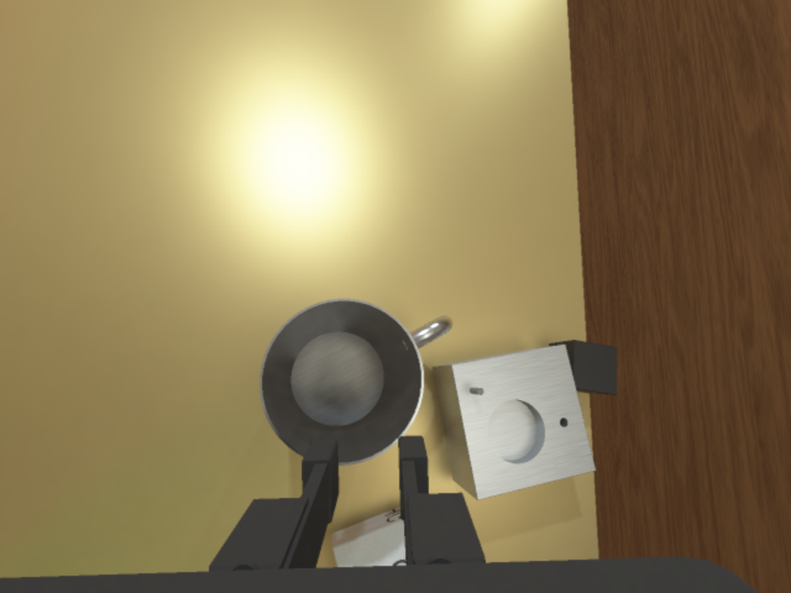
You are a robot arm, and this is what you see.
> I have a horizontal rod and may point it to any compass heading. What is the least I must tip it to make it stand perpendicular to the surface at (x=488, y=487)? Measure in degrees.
90
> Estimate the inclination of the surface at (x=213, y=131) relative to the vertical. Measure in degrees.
90
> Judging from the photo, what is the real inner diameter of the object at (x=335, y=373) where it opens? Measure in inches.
3
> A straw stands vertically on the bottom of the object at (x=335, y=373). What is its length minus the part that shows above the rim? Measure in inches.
4
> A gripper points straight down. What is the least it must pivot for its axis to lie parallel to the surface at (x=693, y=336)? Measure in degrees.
0
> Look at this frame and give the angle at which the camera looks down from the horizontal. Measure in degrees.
75
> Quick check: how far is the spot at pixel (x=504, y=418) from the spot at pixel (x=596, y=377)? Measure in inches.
3
